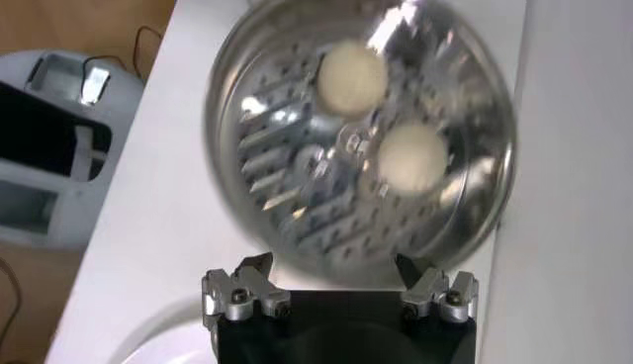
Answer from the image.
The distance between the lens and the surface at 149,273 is 44.2 cm.
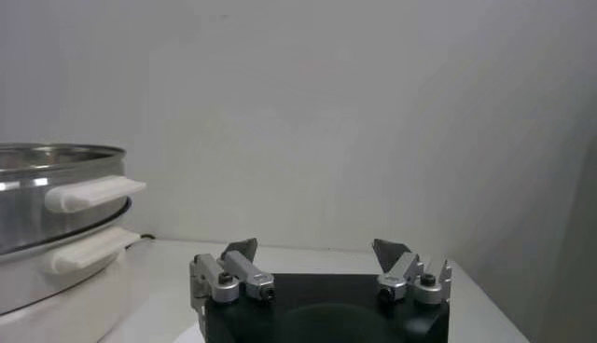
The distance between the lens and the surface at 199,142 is 63.3 cm.
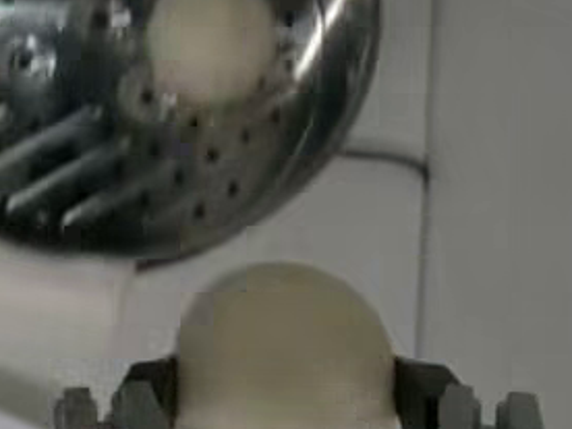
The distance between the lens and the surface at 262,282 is 23.3 cm.
